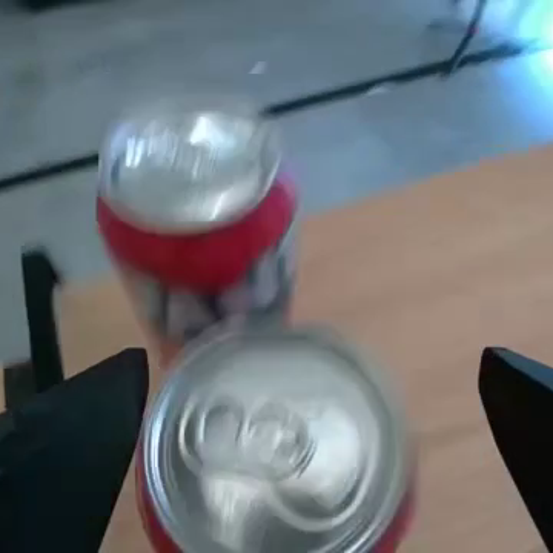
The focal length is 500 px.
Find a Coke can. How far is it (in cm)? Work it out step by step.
Location: (194, 191)
Edge pixels: (104, 242), (292, 189)
Apparent size = sqrt((292 - 104)^2 + (242 - 189)^2) = 195 px
True size: about 6.0 cm
Depth = focal length * true size / apparent size = 500 * 6.0 / 195 = 15.4 cm
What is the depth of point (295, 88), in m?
1.919
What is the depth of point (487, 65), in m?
2.009
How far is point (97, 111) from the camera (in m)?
1.798
